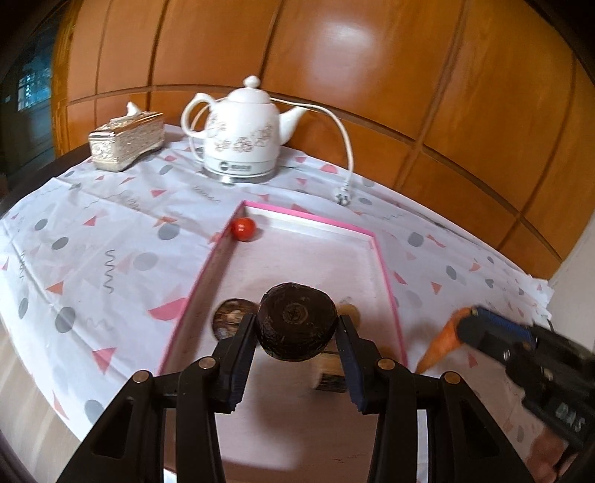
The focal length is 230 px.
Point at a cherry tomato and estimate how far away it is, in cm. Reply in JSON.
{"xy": [242, 227], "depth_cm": 26.1}
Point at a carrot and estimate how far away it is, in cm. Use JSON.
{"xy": [445, 343], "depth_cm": 11.2}
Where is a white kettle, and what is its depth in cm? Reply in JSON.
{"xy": [244, 133], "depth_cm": 33.0}
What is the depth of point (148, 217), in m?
0.27
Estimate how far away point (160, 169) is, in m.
0.38
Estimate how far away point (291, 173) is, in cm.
46.3
